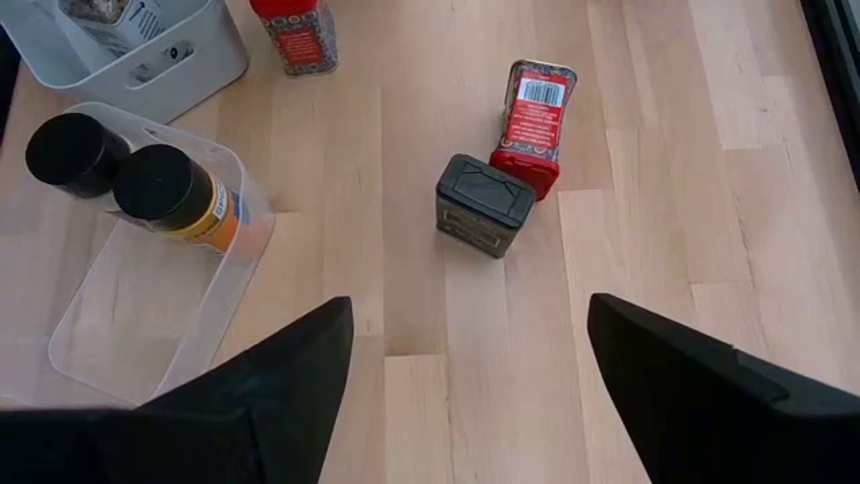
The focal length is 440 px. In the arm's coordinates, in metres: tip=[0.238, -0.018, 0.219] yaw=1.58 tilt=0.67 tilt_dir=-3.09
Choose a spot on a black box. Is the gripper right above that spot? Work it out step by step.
Black box: pixel (485, 200)
Going straight down, the gripper lands at: (453, 358)
Gap right in the picture ~ 0.020 m
Gap up in the picture ~ 0.090 m
Picture right, in the arm's axes = (cos(yaw), sin(yaw)) = (cos(1.58), sin(1.58)) = (-0.009, 1.000)
Picture up, in the arm's axes = (-sin(yaw), cos(yaw)) = (-1.000, -0.009)
Move = gap right * picture right + gap up * picture up = 0.020 * (-0.009, 1.000) + 0.090 * (-1.000, -0.009) = (-0.090, 0.019) m
New position = tip + move = (0.238, -0.018) + (-0.090, 0.019) = (0.148, 0.001) m
Distance to move = sqrt((-0.090)**2 + 0.019**2) = 0.092 m
Lined up (within 0.02 m)? 0.092 >= 0.02, so no
